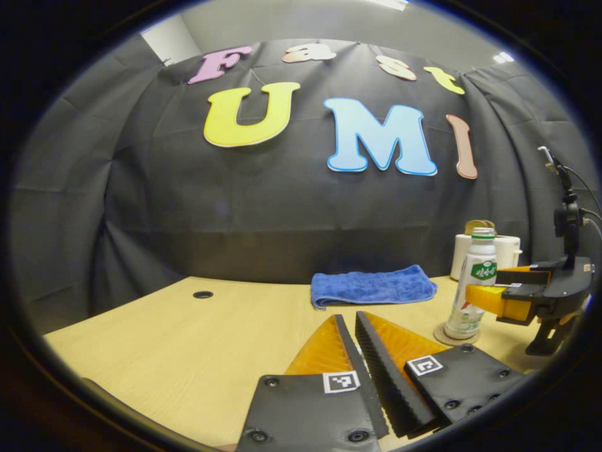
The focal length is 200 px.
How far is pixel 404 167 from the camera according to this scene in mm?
659

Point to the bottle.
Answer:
[480, 255]

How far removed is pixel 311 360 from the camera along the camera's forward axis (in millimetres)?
77

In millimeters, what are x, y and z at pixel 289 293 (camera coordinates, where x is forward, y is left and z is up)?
(581, 36, -236)

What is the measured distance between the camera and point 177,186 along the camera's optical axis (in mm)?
631

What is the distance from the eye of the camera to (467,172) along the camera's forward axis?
2.028 ft

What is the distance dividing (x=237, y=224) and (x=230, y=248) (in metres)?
0.11

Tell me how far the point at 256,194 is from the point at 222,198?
123mm

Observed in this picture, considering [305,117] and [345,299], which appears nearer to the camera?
[345,299]

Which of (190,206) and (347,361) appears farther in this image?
(190,206)

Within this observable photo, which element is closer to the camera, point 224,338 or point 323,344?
point 323,344

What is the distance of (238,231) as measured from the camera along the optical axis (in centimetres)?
67.1

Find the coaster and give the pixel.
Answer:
[444,338]

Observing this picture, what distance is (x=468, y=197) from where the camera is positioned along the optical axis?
2.149 feet

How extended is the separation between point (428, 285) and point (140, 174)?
1.16m

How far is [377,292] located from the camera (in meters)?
0.51

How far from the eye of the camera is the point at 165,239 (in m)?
0.66

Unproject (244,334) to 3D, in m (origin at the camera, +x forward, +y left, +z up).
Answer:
(0.336, 0.116, -0.249)

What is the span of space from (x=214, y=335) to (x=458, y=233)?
0.97 m
